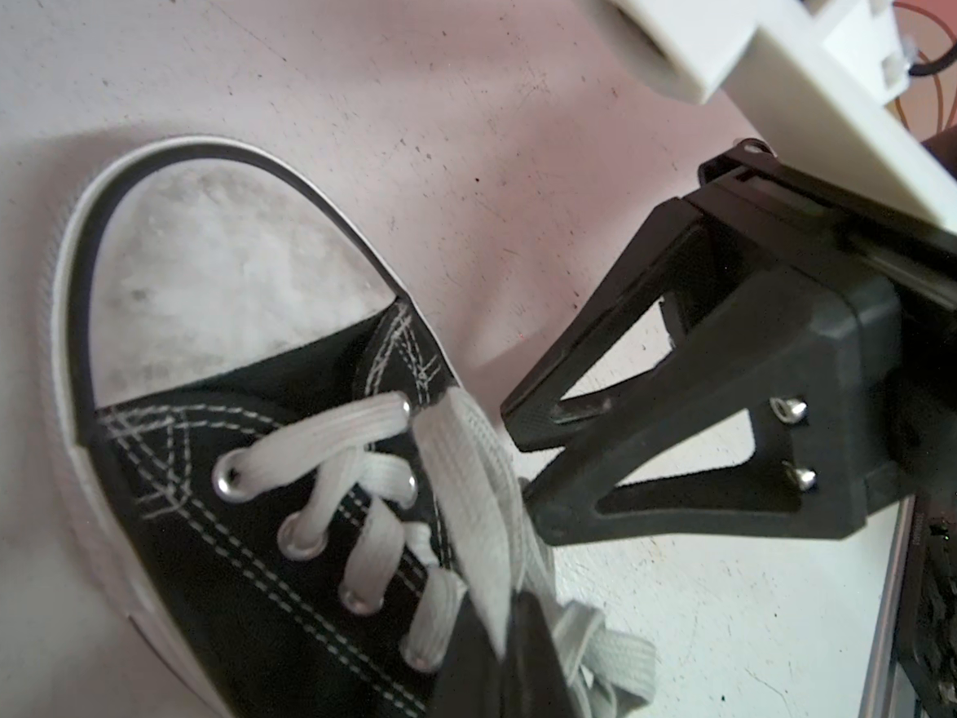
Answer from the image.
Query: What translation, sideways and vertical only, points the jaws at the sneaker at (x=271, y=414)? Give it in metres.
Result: I'd say 0.046 metres to the left and 0.021 metres up.
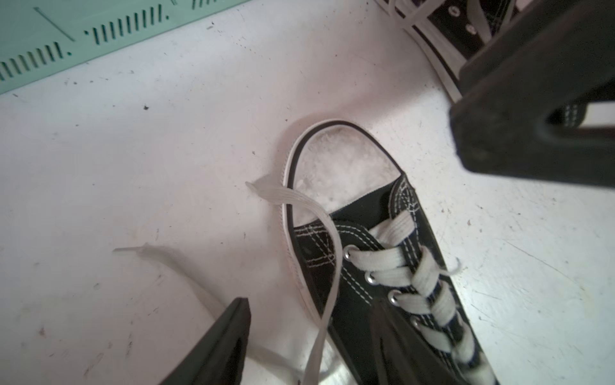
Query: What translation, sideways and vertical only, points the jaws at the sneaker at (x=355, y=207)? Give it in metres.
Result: I'd say 0.026 metres to the right and 0.026 metres up.
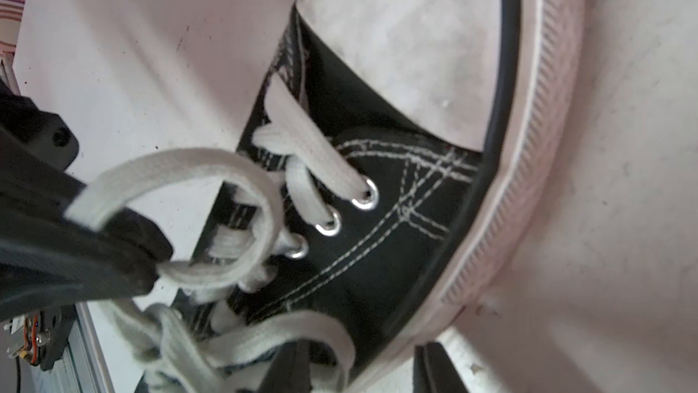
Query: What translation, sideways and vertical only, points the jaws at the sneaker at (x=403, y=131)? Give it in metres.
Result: I'd say 0.008 metres to the right and 0.050 metres up.
